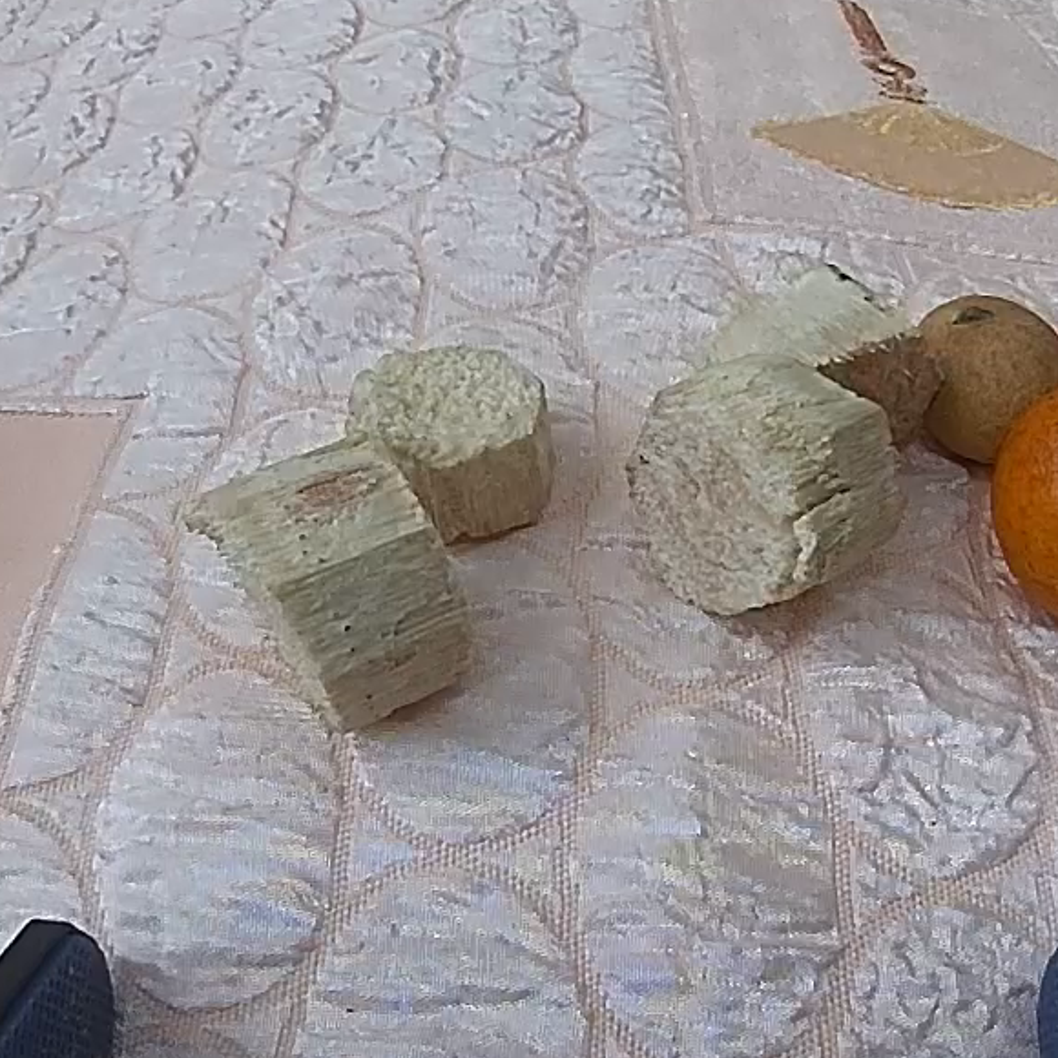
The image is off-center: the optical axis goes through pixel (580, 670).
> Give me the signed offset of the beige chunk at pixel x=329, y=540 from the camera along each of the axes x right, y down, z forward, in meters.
[-0.025, -0.010, 0.113]
